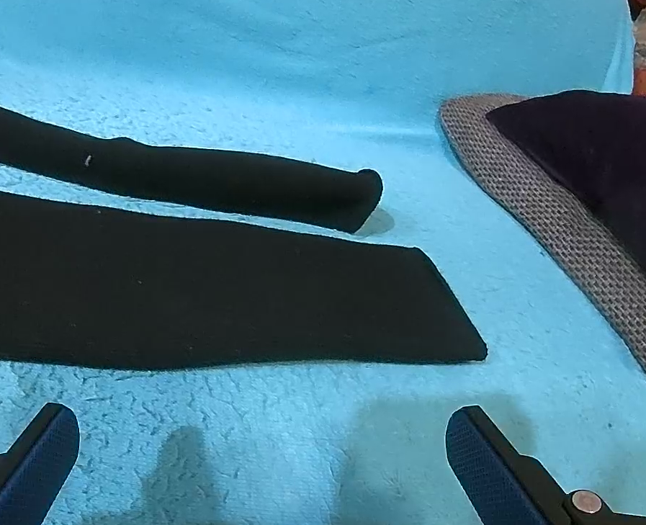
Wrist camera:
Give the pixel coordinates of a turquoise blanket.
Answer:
x=249, y=0
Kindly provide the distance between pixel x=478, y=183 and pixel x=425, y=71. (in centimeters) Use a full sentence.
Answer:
Between pixel x=478, y=183 and pixel x=425, y=71, the distance is 18.1 cm.
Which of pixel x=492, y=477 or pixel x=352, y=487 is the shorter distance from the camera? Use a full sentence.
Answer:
Measured from the camera, the closer of pixel x=492, y=477 and pixel x=352, y=487 is pixel x=492, y=477.
